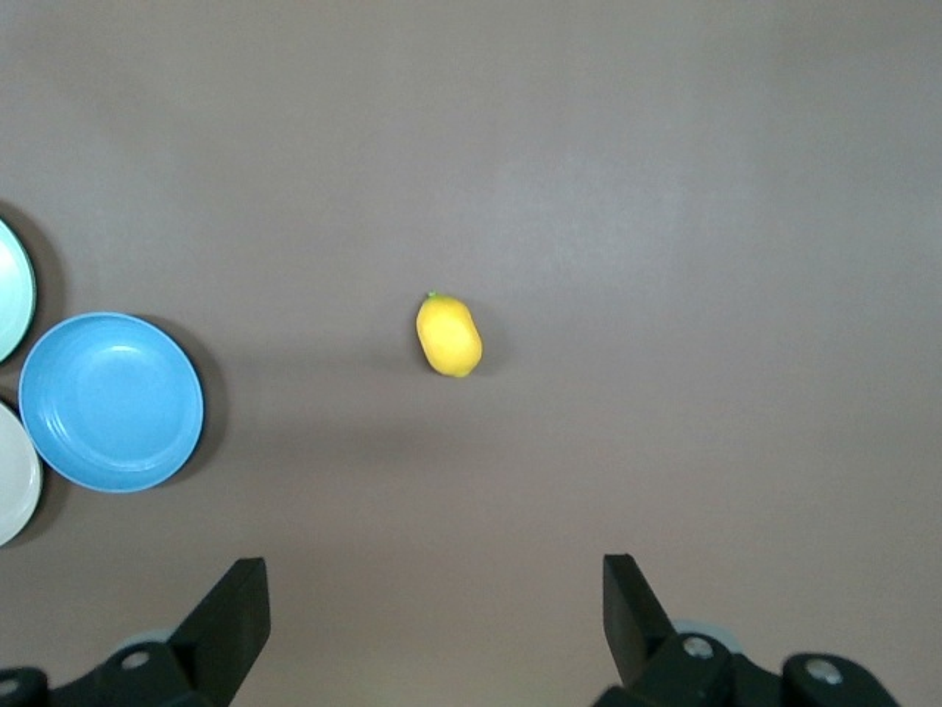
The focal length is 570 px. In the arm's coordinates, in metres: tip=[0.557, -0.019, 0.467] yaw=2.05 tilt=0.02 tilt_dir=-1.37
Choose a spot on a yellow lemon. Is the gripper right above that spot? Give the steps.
Yellow lemon: at (449, 338)
Spot straight below the gripper: (469, 368)
Offset right in the picture ≈ -0.020 m
Offset up in the picture ≈ 0.032 m
Picture right, in the arm's axes = (cos(yaw), sin(yaw)) = (cos(2.05), sin(2.05)) = (-0.461, 0.887)
Picture up, in the arm's axes = (-sin(yaw), cos(yaw)) = (-0.887, -0.461)
Move = offset right * picture right + offset up * picture up = -0.020 * (-0.461, 0.887) + 0.032 * (-0.887, -0.461) = (-0.019, -0.032) m
Goal = tip + move = (0.557, -0.019) + (-0.019, -0.032) = (0.538, -0.051) m
Distance to move = sqrt((-0.019)^2 + (-0.032)^2) = 0.037 m
Lined up (within 0.02 m)? 0.037 >= 0.02, so no
